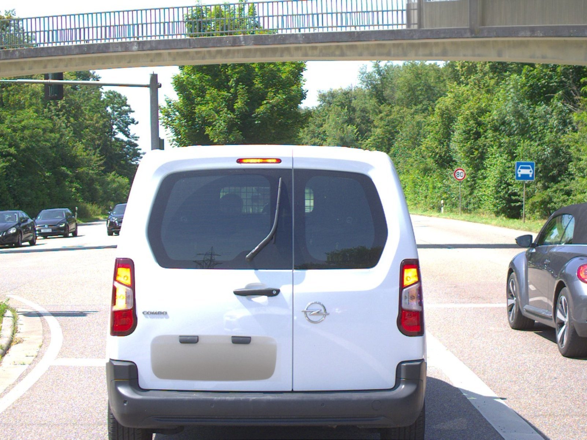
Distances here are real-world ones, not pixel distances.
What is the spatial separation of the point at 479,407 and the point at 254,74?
3948cm

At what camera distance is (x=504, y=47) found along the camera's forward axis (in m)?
36.1

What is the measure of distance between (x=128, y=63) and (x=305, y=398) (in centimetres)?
3396

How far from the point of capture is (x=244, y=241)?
6.65 meters

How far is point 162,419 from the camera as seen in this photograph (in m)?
6.60

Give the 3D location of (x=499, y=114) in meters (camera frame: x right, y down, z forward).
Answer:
(11.63, -5.91, 70.63)

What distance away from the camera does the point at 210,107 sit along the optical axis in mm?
48320

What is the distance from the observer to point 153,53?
1549 inches

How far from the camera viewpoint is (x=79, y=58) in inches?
1581

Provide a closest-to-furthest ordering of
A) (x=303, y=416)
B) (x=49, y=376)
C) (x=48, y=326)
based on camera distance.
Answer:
(x=303, y=416) < (x=49, y=376) < (x=48, y=326)

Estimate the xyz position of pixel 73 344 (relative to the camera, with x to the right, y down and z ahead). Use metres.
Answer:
(-2.27, 1.27, 13.01)

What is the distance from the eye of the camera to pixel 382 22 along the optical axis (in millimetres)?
36326

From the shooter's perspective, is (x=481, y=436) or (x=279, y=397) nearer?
(x=279, y=397)

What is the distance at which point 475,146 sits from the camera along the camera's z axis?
71.2 m

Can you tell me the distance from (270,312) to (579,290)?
19.2 feet

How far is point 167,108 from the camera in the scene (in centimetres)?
4194

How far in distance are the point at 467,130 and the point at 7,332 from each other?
60534mm

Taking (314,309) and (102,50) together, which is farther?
(102,50)

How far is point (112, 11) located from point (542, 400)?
102 feet

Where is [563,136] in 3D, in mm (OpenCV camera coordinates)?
(12100, -3688, 56119)

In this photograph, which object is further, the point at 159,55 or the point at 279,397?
the point at 159,55

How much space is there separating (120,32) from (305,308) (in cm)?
3325

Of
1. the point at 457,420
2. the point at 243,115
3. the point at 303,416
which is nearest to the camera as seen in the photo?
the point at 303,416
